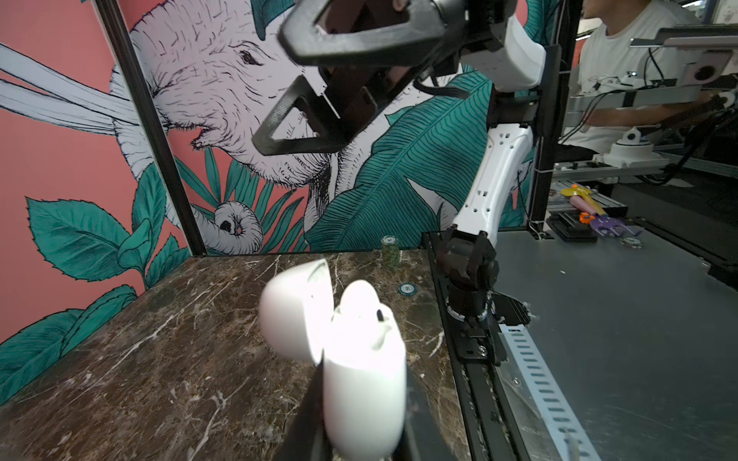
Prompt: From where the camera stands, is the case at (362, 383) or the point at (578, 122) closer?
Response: the case at (362, 383)

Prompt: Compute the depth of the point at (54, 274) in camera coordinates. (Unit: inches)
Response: 20.4 in

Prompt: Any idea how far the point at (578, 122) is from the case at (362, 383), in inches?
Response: 29.4 in

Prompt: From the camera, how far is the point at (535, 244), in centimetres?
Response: 64.2 cm

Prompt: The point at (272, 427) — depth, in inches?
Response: 13.3 in

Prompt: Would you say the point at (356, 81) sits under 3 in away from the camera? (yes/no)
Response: no

